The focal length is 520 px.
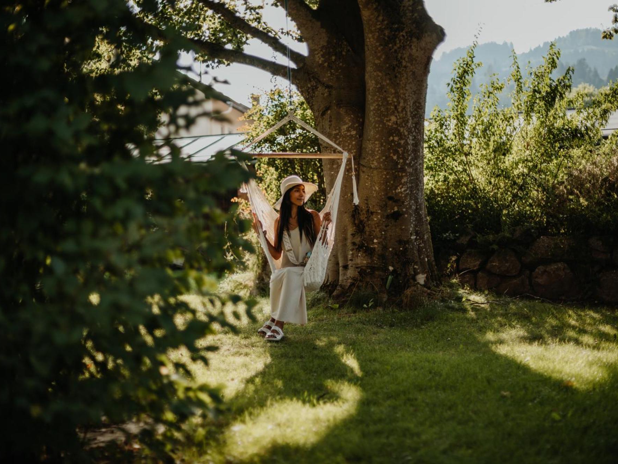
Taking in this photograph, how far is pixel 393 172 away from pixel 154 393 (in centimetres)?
429

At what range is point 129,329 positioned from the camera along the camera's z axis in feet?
7.40

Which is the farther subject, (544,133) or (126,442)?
(544,133)

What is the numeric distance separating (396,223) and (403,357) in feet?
6.96

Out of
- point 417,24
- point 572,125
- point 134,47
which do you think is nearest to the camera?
point 134,47

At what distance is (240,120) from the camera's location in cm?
762

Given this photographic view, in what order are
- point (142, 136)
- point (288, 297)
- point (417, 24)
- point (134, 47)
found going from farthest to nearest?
1. point (417, 24)
2. point (288, 297)
3. point (134, 47)
4. point (142, 136)

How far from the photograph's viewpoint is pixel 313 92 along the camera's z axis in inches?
244

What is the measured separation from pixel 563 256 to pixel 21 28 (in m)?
6.14

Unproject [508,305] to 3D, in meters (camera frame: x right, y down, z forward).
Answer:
(2.27, 0.84, 5.87)

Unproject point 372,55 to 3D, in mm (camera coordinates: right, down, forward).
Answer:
(697, -1925, 5647)

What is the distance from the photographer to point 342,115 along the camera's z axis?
6.02 meters

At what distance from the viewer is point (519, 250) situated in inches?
254

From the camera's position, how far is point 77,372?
2258 mm

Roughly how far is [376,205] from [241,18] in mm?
2896

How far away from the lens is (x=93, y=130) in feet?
6.63

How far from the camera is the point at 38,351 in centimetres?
159

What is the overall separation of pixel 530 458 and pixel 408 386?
0.99 meters

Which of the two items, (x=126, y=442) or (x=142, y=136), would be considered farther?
(x=126, y=442)

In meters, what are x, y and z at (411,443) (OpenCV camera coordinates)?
(0.50, 1.03, 2.51)

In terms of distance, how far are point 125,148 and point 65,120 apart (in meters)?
0.34

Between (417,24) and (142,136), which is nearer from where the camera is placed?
(142,136)

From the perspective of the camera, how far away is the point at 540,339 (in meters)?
4.62
